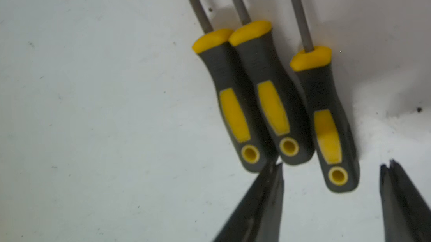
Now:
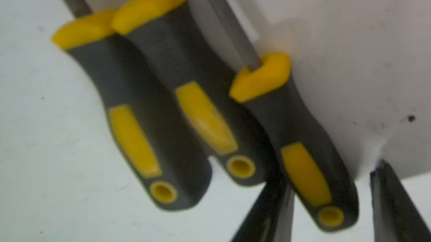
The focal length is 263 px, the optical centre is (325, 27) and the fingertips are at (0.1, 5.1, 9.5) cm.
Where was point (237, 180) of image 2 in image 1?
[285, 159]
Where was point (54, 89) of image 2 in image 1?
[173, 86]
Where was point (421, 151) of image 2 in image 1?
[429, 138]
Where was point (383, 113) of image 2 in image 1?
[397, 105]
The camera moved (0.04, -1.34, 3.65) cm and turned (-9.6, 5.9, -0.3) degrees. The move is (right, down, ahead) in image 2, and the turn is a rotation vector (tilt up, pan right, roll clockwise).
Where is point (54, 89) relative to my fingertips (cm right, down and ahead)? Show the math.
In image 1: (173, 86)
Lens distortion: small
Without the rotation = (173, 86) rotated by (9.6, -5.9, 0.3) degrees = (138, 42)
Parallax in x = 138 - 54 = 84 px
Pixels from centre = 138 - 325 = -187 px
Depth = (focal length * move right - pixels from centre * move ahead) / parallax = (263 * 0.04 - (-187) * 3.65) / 84 = (10.52 - (-682.55)) / 84 = 693.07 / 84 = 8.3 cm
Right of the camera: about -8.6 cm
Down from the camera: about 1.8 cm
Offset = (right, down, depth) - fingertips = (-8.6, 1.8, 8.3) - (0.1, 5.1, 9.5) = (-8.7, -3.3, -1.2) cm
Between the fingers? no
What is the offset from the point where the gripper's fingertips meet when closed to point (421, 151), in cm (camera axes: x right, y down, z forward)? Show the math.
In image 1: (429, 138)
Lens distortion: small
Without the rotation = (429, 138) rotated by (9.6, -5.9, 0.3) degrees = (394, 87)
Parallax in y = 87 - 151 = -64 px
Pixels from centre = 87 - 27 = 60 px
Depth = (focal length * move down - pixels from centre * move ahead) / parallax = (263 * (-1.34) - 60 * 3.65) / (-64) = (-352.42 - 219) / (-64) = -571.42 / (-64) = 8.9 cm
Right of the camera: about 3.3 cm
Down from the camera: about 3.9 cm
Offset = (right, down, depth) - fingertips = (3.3, 3.9, 8.9) - (0.1, 5.1, 9.5) = (3.2, -1.2, -0.6) cm
Between the fingers? maybe
